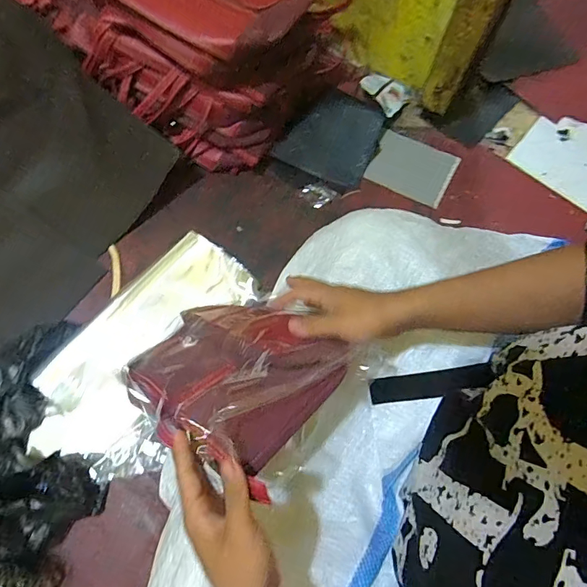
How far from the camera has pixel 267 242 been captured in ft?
2.699

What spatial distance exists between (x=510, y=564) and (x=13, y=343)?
73.1 cm

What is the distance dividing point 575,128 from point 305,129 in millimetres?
606

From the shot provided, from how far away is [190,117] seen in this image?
814 mm

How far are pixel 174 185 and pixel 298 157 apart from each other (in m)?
0.253

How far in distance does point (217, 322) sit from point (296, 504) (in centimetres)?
25.1

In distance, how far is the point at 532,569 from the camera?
237mm

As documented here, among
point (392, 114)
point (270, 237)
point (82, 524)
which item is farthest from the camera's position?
point (392, 114)

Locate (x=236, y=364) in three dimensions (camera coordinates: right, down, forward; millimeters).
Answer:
(-62, 77, 467)

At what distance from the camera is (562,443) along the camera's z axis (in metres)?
0.253

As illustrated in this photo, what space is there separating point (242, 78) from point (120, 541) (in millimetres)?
744

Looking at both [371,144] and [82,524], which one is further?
[371,144]

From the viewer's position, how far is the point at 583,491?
0.751 ft

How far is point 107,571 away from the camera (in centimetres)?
62.1

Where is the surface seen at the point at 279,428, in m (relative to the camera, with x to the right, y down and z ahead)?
(-0.013, 0.122, 0.389)

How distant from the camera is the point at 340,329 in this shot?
430 millimetres

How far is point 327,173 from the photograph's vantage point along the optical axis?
0.867 metres

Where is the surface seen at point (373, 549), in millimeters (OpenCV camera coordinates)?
(85, 272, 459)

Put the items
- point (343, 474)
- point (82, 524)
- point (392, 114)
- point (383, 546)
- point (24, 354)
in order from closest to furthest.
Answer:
point (383, 546) → point (343, 474) → point (82, 524) → point (24, 354) → point (392, 114)

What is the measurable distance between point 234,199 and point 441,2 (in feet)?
1.633

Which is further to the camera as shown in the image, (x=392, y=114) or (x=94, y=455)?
(x=392, y=114)

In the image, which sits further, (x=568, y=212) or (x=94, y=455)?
(x=568, y=212)

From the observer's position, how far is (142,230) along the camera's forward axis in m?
0.828
